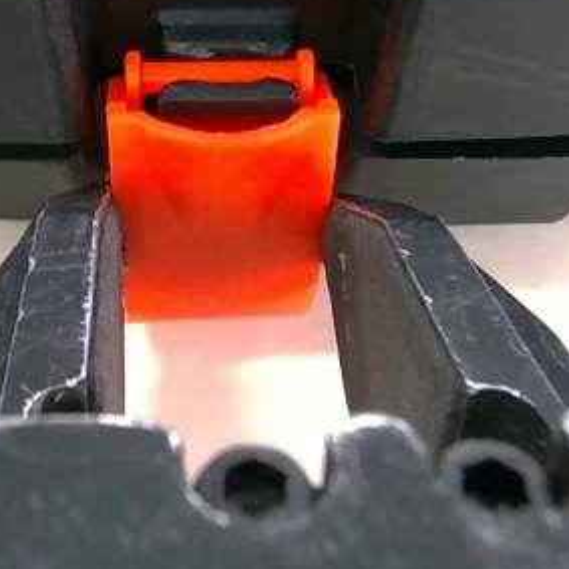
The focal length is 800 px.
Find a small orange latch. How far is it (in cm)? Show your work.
Pixel: (216, 198)
Edges: (112, 187), (335, 184)
Apparent span = √((335 − 112)² + (187 − 184)²) = 223 px
Physical span ≈ 2.6 cm
Depth = focal length × physical span ÷ apparent span = 800 × 2.6 ÷ 223 = 9.3 cm
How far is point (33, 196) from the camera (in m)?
0.11
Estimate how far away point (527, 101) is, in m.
0.09
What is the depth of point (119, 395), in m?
0.07
